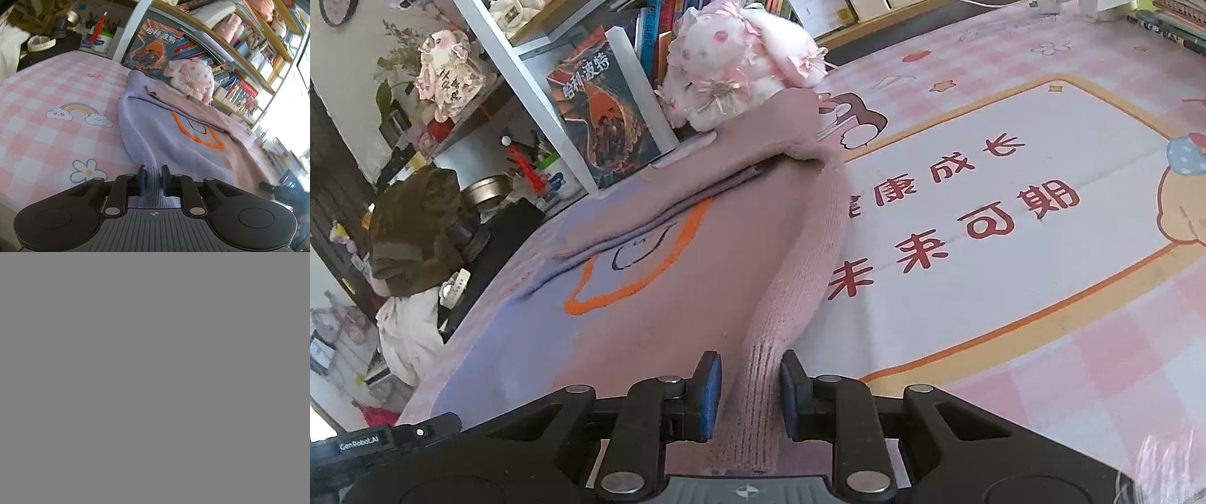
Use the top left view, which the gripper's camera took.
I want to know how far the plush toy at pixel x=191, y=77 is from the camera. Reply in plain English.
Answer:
Along the camera's viewing axis, the plush toy at pixel x=191, y=77 is 56.0 centimeters out.
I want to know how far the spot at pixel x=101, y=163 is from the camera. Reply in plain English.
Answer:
Along the camera's viewing axis, the spot at pixel x=101, y=163 is 15.5 centimeters out.
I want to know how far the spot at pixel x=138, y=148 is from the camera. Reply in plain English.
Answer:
Along the camera's viewing axis, the spot at pixel x=138, y=148 is 17.6 centimeters out.
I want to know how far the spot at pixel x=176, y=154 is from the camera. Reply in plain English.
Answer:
Along the camera's viewing axis, the spot at pixel x=176, y=154 is 21.3 centimeters out.
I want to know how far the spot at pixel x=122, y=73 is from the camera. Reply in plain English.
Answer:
Along the camera's viewing axis, the spot at pixel x=122, y=73 is 44.8 centimeters out.
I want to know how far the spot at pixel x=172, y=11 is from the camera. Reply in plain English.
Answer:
Along the camera's viewing axis, the spot at pixel x=172, y=11 is 46.2 centimeters out.
